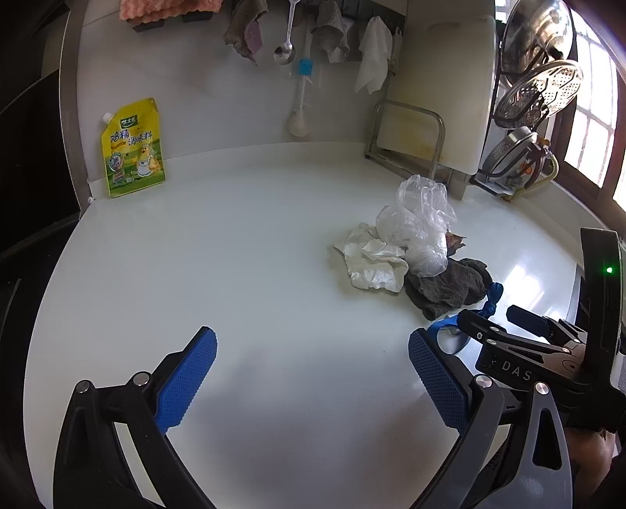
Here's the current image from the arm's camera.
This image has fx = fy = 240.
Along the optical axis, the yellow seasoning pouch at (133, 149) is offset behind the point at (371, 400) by 17.7 centimeters.
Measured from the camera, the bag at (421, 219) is 21.7 centimeters away.
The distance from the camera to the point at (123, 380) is 12.0 centimeters.
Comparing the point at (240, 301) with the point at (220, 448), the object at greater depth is the point at (240, 301).
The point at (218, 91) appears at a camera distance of 34.5 centimeters.
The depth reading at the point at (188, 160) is 40.0 centimeters.
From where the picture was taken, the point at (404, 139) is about 45.6 centimeters away.
